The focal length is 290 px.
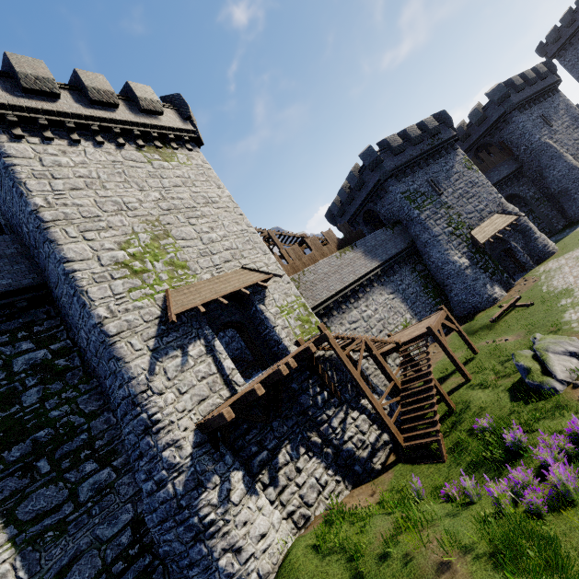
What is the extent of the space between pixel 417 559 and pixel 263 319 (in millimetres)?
9792

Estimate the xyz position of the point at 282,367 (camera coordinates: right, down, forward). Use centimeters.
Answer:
(-27, 282, 1063)

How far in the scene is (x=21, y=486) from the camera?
9040mm

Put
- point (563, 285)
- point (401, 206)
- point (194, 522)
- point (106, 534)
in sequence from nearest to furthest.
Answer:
point (194, 522) < point (106, 534) < point (563, 285) < point (401, 206)

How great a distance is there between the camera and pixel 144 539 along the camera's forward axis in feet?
32.9

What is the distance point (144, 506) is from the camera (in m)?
9.43

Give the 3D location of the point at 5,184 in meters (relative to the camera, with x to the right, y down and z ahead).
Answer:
(-11.12, -4.10, 11.45)

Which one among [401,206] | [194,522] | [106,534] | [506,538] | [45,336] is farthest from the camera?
[401,206]

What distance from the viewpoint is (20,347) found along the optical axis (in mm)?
10749

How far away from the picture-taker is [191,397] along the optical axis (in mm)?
10397

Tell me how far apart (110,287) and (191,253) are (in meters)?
3.93

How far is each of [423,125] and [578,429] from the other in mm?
28817

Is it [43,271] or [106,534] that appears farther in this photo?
[43,271]

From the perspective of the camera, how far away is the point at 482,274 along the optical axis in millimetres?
25027

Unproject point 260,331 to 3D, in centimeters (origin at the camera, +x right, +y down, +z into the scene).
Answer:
(-148, 211, 1465)

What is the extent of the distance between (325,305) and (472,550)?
48.6 feet

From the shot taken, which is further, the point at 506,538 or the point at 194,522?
the point at 194,522

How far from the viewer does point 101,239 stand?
1150 centimetres

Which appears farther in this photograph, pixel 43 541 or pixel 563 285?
pixel 563 285

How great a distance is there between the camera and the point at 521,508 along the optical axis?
6.77 m

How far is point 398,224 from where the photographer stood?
27345 mm

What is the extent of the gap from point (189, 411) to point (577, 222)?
1652 inches

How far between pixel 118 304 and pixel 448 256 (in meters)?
24.7
